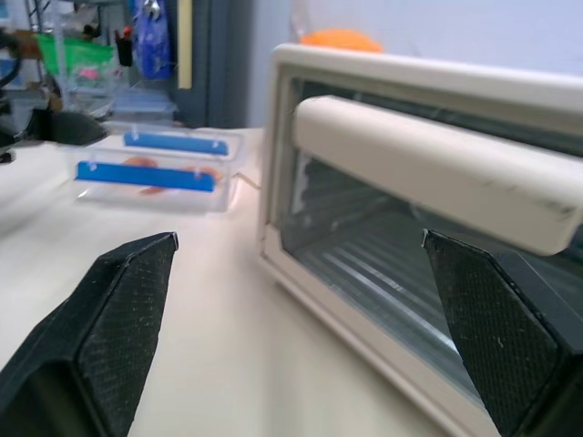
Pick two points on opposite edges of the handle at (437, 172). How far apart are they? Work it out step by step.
Physical size ≈ 3.3 cm
Endpoints: (428, 209), (449, 125)
Size in pixels = √((449 − 428)² + (209 − 125)²) = 87 px
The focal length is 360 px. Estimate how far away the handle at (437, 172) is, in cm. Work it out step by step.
Distance from the camera = focal length × physical size ÷ size in pixels = 360 × 3.3 ÷ 87 = 13.7 cm
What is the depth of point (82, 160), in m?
0.380
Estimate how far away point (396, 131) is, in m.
0.148
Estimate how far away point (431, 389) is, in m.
0.192
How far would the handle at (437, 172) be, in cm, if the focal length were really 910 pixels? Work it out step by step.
Distance from the camera = focal length × physical size ÷ size in pixels = 910 × 3.3 ÷ 87 = 34.5 cm
